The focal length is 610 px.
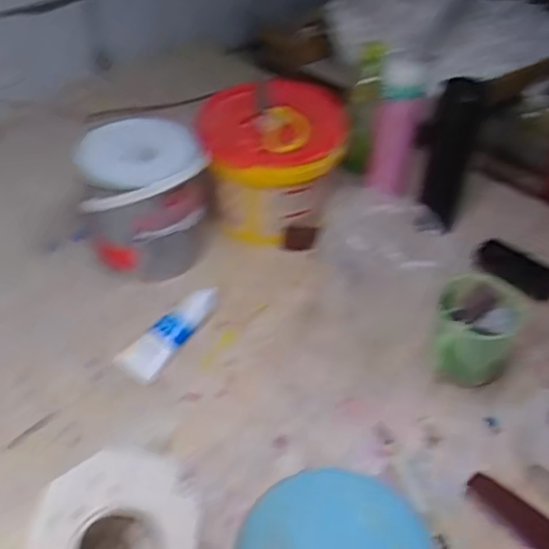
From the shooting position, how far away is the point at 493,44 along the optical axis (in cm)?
121.5

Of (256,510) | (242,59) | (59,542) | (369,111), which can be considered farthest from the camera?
(242,59)

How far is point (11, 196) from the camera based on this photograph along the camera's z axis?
1.060m

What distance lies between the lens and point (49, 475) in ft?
2.106

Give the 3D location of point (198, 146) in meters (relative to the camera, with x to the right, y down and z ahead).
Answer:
(-0.101, -0.171, 0.817)

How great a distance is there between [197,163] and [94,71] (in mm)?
761

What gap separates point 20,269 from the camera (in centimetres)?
91.6

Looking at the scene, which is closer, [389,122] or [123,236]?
[123,236]

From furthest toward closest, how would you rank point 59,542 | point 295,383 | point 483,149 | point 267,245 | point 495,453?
point 483,149 → point 267,245 → point 295,383 → point 495,453 → point 59,542

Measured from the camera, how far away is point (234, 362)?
2.512 ft

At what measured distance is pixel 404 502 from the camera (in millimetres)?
620

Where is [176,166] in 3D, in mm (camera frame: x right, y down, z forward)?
(-123, -135, 765)

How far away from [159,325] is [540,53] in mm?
978

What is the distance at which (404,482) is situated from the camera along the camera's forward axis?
653 millimetres

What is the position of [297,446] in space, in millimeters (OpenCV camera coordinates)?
(26, 191, 681)

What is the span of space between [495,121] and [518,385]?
597 millimetres

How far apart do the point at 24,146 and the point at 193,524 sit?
855mm

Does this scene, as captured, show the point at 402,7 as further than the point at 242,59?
No

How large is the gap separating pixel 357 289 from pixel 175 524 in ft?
1.532

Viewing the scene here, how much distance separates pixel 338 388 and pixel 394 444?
9.9 centimetres

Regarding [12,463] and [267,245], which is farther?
[267,245]

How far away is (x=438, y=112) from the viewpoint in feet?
3.535

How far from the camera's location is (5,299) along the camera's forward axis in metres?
0.868
